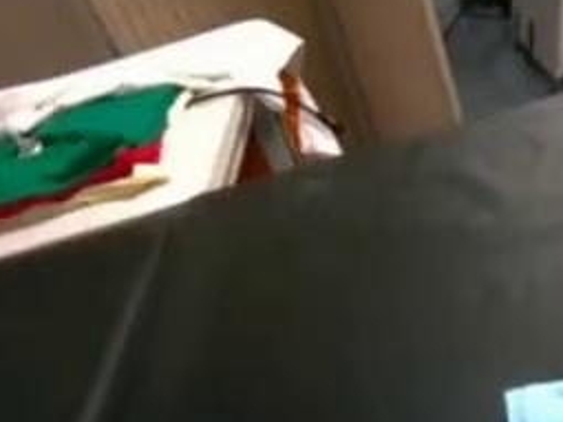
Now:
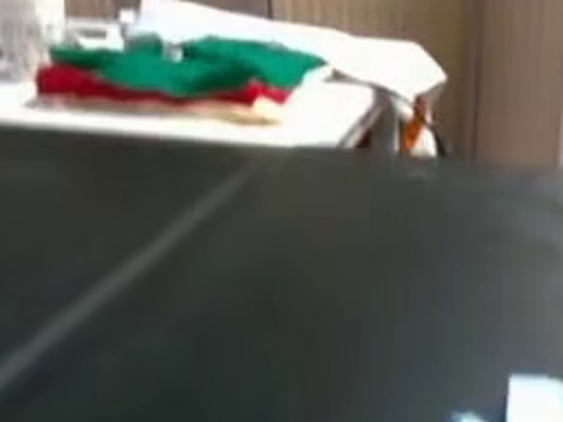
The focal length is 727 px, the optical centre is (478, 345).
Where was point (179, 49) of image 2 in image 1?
[35, 140]
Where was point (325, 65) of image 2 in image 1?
[181, 89]
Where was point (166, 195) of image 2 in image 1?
[92, 310]
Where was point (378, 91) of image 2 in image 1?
[242, 93]
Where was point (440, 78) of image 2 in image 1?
[296, 43]
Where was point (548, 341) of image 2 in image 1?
[491, 335]
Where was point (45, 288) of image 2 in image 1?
out of view
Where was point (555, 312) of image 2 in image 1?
[488, 301]
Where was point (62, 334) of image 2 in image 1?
out of view
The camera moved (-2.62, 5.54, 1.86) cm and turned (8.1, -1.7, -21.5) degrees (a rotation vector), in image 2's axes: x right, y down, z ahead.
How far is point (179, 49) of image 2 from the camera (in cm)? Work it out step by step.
Match in image 1: (35, 140)
Lens distortion: small
With the camera's turn undone = (35, 140) rotated by (-8.1, 1.7, 21.5) degrees = (162, 113)
Disparity in y = 113 - 49 = 64 px
Pixels from centre = 113 - 345 = -232 px
Depth = (focal length * move down - pixels from centre * move ahead) / disparity = (727 * 5.54 - (-232) * 1.86) / 64 = (4027.58 - (-431.52)) / 64 = 4459.1 / 64 = 69.7 cm
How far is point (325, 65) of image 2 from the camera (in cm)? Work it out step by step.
Match in image 1: (181, 89)
Lens distortion: small
With the camera's turn undone = (181, 89) rotated by (-8.1, 1.7, 21.5) degrees = (308, 119)
Disparity in y = 119 - 65 = 54 px
Pixels from centre = 119 - 345 = -226 px
Depth = (focal length * move down - pixels from centre * move ahead) / disparity = (727 * 5.54 - (-226) * 1.86) / 54 = (4027.58 - (-420.36)) / 54 = 4447.94 / 54 = 82.4 cm
